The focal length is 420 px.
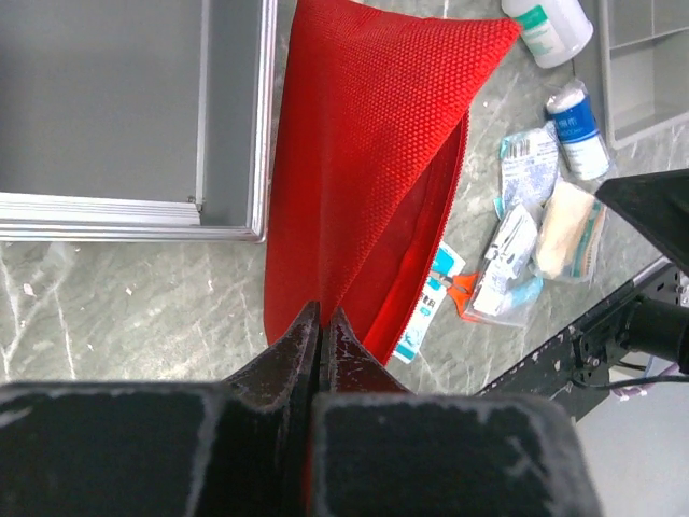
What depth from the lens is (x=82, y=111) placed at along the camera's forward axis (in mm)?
220

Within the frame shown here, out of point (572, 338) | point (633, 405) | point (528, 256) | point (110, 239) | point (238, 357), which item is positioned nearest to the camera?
point (110, 239)

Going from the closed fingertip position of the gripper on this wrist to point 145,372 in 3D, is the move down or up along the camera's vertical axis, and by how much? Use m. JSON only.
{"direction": "down", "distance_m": 0.050}

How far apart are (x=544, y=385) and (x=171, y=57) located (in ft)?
1.475

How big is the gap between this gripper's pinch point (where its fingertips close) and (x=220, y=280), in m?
0.147

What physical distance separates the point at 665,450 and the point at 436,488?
30.96 inches

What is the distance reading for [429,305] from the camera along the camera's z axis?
353 mm

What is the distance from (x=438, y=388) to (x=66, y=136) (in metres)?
0.333

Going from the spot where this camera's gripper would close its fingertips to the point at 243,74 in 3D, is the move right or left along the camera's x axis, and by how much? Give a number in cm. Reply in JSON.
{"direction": "left", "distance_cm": 4.1}

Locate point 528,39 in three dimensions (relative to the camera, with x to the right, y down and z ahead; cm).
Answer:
(15.0, -18.1, 34.0)

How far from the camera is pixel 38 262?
0.739ft

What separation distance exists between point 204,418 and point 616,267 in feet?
1.793

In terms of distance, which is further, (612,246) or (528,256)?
(612,246)

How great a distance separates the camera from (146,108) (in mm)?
234

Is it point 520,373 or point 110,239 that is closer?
point 110,239

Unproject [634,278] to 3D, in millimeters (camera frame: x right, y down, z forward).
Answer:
(347, 20, 498)

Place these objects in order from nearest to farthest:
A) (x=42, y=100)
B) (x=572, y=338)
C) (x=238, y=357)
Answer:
(x=42, y=100)
(x=238, y=357)
(x=572, y=338)

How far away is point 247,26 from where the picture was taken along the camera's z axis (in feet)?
0.528

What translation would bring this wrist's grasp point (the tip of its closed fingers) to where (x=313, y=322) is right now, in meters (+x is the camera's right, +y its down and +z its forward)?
(-0.010, -0.001, -0.030)

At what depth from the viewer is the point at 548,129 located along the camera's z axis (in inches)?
14.70

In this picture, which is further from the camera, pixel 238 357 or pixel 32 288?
pixel 238 357

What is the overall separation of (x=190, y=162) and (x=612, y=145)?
365mm

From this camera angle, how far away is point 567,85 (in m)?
0.362

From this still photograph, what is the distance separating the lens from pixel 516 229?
36.3 cm

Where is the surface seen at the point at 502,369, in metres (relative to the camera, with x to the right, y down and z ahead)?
(0.156, 0.107, 0.414)

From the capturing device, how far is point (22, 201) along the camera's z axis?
129 millimetres

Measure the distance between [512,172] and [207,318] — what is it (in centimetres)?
27.4
